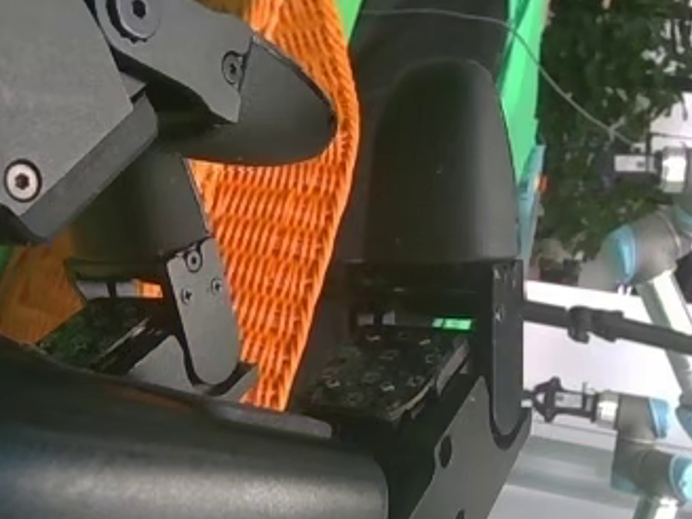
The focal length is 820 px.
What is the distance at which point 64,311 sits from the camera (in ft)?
1.073

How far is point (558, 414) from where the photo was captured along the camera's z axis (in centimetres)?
155.4

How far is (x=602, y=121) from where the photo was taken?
461.9 centimetres

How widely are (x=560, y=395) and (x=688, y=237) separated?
40.9cm

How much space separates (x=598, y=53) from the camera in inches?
177.68

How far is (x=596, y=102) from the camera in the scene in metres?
4.598

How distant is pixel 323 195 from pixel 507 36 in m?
0.723

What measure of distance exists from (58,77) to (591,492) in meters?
1.780

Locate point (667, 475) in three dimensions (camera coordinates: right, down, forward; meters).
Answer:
(0.575, 0.387, 1.420)

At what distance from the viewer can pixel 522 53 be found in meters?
1.281

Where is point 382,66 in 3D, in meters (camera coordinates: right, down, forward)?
(0.054, -0.273, 1.166)

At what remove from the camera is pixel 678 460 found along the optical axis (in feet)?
4.698

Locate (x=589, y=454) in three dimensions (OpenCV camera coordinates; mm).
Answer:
(514, 412, 1691)

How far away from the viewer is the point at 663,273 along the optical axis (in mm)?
1679

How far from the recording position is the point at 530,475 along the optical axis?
1.738 m

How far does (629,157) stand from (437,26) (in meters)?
0.392
